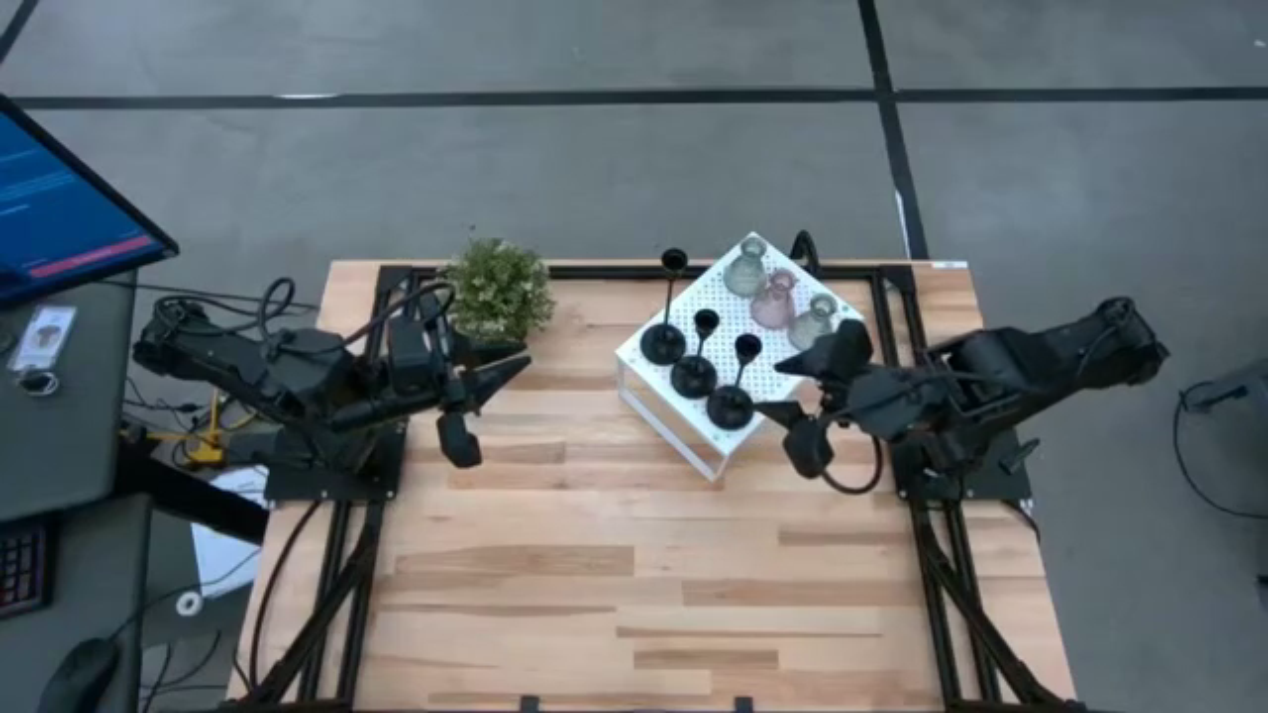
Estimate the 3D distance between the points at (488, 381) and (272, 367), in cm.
18.5
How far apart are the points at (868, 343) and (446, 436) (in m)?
0.48
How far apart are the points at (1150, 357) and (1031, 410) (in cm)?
15.8
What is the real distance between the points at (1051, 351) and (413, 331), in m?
0.60
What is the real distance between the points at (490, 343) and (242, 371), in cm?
24.9
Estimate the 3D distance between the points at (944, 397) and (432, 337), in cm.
49.4
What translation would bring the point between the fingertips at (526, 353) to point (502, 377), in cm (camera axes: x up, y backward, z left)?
-2.4, 1.0, 2.2
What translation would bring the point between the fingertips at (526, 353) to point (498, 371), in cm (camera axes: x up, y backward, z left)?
-1.8, 1.8, 2.4
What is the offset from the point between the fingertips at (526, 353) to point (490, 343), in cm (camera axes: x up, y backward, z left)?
1.0, 0.5, 3.5
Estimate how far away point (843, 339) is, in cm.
64.2
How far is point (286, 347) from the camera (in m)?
0.55
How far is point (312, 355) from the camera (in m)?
0.54
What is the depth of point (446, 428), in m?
0.58
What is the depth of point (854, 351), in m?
0.65
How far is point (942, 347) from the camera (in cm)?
59.8
